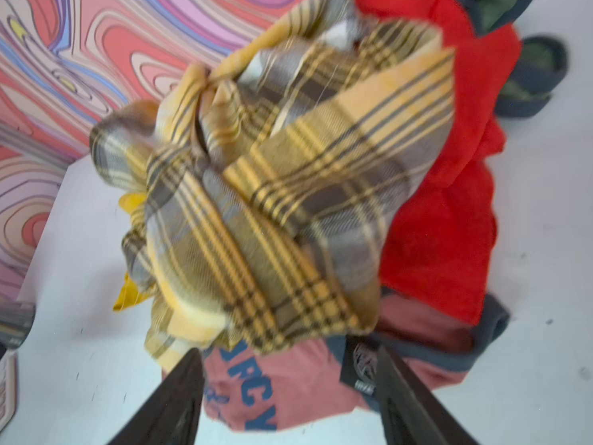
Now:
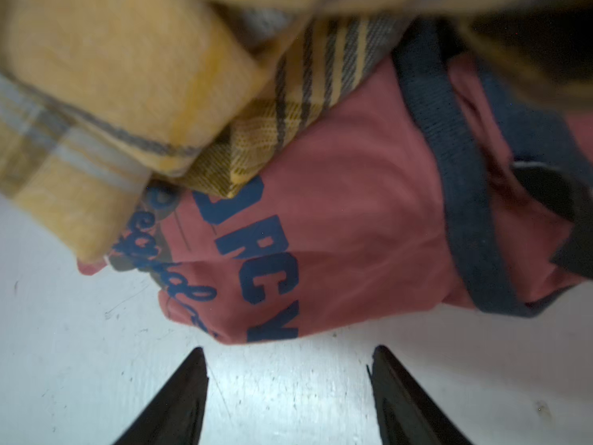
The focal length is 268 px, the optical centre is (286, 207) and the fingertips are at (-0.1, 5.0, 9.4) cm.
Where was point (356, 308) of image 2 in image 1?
[308, 411]
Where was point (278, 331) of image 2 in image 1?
[265, 425]
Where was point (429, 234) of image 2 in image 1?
[327, 365]
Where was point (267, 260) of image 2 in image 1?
[254, 380]
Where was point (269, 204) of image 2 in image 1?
[250, 351]
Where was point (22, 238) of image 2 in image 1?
[133, 364]
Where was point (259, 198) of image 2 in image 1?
[245, 348]
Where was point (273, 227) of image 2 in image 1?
[253, 362]
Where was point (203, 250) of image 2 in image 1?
[222, 374]
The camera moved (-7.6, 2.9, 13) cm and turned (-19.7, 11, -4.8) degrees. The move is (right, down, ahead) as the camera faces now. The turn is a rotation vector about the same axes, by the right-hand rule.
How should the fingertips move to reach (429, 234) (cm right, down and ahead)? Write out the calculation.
Same point in image 1: (327, 365)
Lens distortion: small
Without the rotation = (327, 365) rotated by (19.7, -11, 4.8) degrees = (265, 258)
Disparity in x = 265 − 429 = -164 px
Pixels from centre = 265 − 286 = -21 px
Depth = (focal length × move right − pixels from centre × move ahead) / disparity = (268 × (-7.6) − (-21) × 13) / (-164) = (-2036.8 − (-273)) / (-164) = -1763.8 / (-164) = 10.8 cm
Right of the camera = (x − centre x) × depth / focal length = (429 − 286) × 10.8 / 268 = 5.8 cm
Down from the camera = (y − centre y) × depth / focal length = (234 − 207) × 10.8 / 268 = 1.1 cm
From the fingertips = (right, down, depth) − fingertips = (5.8, 1.1, 10.8) − (-0.1, 5.0, 9.4) = (5.9, -3.9, 1.4) cm
Would closing now pinch that exact spot? no
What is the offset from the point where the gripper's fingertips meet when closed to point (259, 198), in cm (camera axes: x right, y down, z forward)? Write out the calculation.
Same point in image 1: (245, 348)
Lens distortion: small
Without the rotation = (245, 348) rotated by (19.7, -11, 4.8) degrees = (190, 243)
Disparity in x = 190 − 259 = -69 px
Pixels from centre = 190 − 286 = -96 px
Depth = (focal length × move right − pixels from centre × move ahead) / disparity = (268 × (-7.6) − (-96) × 13) / (-69) = (-2036.8 − (-1248)) / (-69) = -788.8 / (-69) = 11.4 cm
Right of the camera = (x − centre x) × depth / focal length = (259 − 286) × 11.4 / 268 = -1.1 cm
Down from the camera = (y − centre y) × depth / focal length = (198 − 207) × 11.4 / 268 = -0.4 cm
From the fingertips = (right, down, depth) − fingertips = (-1.1, -0.4, 11.4) − (-0.1, 5.0, 9.4) = (-1.0, -5.4, 2.0) cm
Would closing now pinch that exact spot? no
